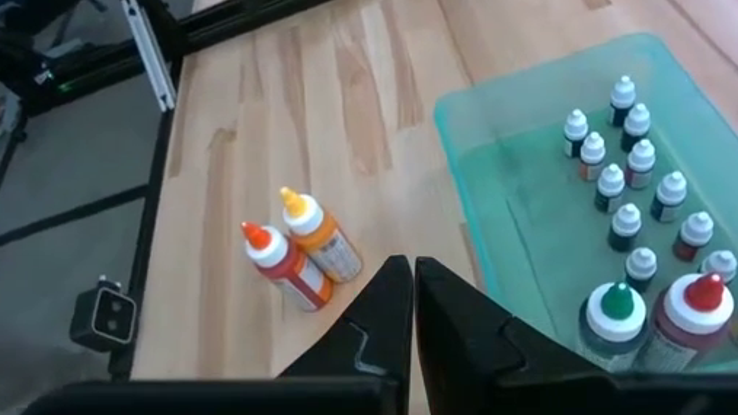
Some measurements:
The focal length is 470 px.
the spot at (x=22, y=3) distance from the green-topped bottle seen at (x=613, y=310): 2.915 m
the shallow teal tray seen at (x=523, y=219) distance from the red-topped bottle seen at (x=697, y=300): 0.172 m
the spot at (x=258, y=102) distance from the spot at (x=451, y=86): 0.242 m
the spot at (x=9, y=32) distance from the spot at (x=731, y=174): 0.873 m
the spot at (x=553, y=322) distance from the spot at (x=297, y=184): 0.278 m
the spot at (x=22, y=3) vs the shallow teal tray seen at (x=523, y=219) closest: the shallow teal tray seen at (x=523, y=219)
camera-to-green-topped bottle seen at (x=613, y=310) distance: 0.238 m
